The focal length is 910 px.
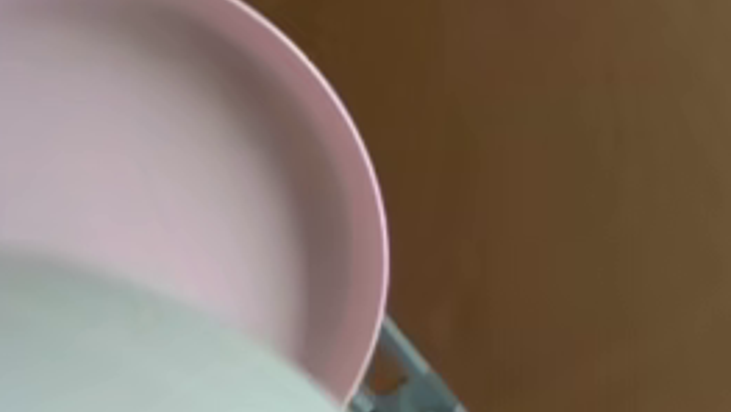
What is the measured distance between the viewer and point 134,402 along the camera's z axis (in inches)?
2.61

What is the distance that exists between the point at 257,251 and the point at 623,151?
0.405m

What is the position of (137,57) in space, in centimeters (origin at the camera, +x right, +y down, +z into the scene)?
(-6.7, -4.4, 29.0)

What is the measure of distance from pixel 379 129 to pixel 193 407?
616 millimetres

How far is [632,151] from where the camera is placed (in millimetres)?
641

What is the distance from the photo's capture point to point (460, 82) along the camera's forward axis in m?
0.660

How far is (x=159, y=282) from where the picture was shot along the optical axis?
1.015 ft

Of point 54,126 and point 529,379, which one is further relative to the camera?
point 529,379

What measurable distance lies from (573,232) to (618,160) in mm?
63

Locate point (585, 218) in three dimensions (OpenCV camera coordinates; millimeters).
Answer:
(163, 9, 658)

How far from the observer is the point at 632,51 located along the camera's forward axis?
0.628 metres

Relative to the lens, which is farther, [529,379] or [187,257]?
[529,379]

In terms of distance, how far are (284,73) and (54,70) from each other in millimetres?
69

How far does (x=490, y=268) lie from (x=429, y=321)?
64mm

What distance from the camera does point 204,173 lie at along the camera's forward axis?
0.303m

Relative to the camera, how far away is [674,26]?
2.029 ft

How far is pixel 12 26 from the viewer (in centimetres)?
28.2

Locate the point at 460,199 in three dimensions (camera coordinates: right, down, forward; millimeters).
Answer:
(72, -5, 677)

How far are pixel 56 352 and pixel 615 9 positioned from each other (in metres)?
0.610

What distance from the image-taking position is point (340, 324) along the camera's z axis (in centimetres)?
30.3
